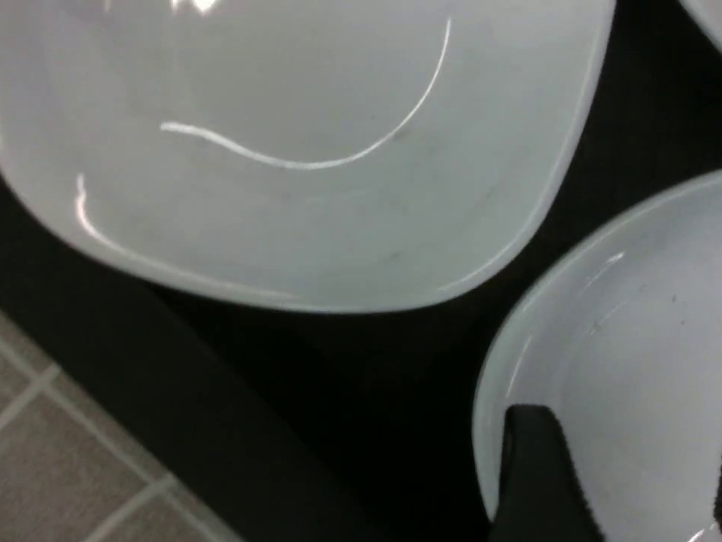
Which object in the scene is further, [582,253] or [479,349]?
[479,349]

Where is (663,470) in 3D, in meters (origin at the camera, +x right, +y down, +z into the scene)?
(0.085, 0.056, 0.186)

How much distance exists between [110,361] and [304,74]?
7.6cm

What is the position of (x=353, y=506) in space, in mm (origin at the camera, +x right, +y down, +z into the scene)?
(-2, 54, 154)

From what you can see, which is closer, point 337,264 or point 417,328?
point 337,264

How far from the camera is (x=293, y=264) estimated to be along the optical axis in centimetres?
14.7

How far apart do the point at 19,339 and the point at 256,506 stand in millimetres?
70

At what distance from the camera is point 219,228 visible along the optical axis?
147 mm

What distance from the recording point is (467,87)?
16.0 cm

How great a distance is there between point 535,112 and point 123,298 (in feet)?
0.317

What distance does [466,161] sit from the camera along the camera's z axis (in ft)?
0.511

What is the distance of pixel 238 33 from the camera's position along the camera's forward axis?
0.155m

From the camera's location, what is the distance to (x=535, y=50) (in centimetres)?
15.1

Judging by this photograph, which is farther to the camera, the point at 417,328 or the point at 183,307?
the point at 417,328

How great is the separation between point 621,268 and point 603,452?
5.4 centimetres

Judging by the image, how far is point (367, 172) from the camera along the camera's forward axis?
16.2 cm

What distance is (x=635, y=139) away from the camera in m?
0.174

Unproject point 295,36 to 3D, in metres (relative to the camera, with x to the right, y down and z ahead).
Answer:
(-0.015, -0.053, 0.157)

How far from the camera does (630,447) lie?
0.184 meters

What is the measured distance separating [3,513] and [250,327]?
0.253 feet

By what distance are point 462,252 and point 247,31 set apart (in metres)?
0.069
